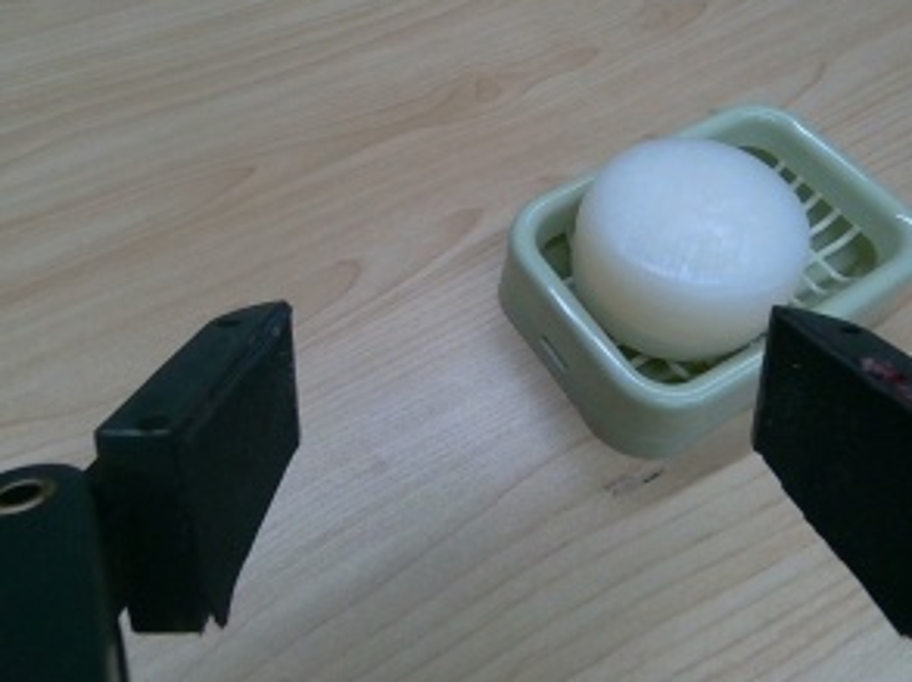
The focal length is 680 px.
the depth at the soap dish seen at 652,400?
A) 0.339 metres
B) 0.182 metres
B)
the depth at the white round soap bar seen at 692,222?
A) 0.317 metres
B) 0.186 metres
B)
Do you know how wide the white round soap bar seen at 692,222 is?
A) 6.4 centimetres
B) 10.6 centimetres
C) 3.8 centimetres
A)
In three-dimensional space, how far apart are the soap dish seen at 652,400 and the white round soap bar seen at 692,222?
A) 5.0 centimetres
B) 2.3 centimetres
A)
